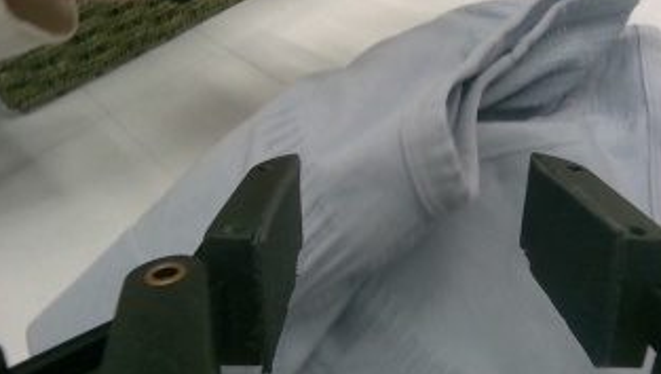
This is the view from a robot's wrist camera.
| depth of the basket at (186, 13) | 0.362 m |
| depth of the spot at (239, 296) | 0.073 m |
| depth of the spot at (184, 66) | 0.338 m |
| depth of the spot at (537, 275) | 0.094 m |
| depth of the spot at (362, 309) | 0.188 m |
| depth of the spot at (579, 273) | 0.078 m |
